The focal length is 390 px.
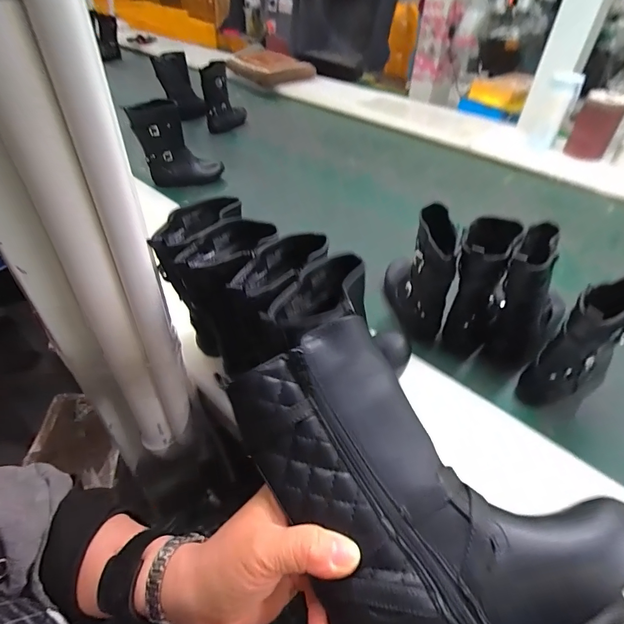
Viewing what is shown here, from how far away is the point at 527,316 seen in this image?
563 millimetres

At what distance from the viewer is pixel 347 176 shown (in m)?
1.232

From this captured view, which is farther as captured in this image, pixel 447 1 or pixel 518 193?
pixel 447 1

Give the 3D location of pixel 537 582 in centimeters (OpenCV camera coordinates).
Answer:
(11.8, 14.2, 20.6)

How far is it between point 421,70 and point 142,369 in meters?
1.659

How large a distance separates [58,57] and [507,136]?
1381mm

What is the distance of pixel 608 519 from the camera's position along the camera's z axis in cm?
22.1

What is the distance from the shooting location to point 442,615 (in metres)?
0.200

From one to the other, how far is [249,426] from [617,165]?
1.297 metres

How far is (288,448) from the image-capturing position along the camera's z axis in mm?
250

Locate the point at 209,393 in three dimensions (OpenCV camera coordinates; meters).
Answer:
(-0.138, 0.110, 0.531)

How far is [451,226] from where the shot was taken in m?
0.534

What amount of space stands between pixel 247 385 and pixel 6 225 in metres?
0.275

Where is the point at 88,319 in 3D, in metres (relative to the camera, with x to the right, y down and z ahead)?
(-0.246, 0.009, 0.433)

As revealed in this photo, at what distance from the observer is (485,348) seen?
0.627m

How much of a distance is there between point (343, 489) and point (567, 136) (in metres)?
1.322

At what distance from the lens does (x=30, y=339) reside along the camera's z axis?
1650 mm

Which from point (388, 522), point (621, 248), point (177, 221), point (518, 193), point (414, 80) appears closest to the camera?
point (388, 522)

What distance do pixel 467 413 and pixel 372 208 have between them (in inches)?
34.89

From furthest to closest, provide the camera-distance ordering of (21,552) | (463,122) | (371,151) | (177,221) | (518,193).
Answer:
(463,122), (371,151), (518,193), (177,221), (21,552)

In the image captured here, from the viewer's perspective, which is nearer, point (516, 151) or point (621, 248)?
point (621, 248)

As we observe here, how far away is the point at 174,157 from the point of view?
1030mm

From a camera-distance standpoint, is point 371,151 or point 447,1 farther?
point 447,1
